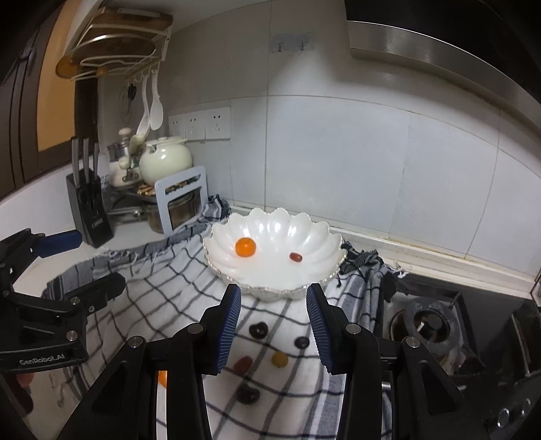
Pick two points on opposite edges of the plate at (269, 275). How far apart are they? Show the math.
Physical size ≈ 26.5 cm
Edge pixels: (206, 254), (345, 254)
Apparent size = 345 − 206 = 139 px
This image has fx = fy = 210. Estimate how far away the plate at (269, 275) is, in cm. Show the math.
Distance = focal length × physical size / apparent size = 210 × 26.5 / 139 = 40.0 cm
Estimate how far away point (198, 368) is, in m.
0.061
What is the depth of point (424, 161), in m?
0.353
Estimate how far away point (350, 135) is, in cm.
40.2
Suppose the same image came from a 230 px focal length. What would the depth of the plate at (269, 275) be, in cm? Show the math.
Distance = focal length × physical size / apparent size = 230 × 26.5 / 139 = 43.8 cm
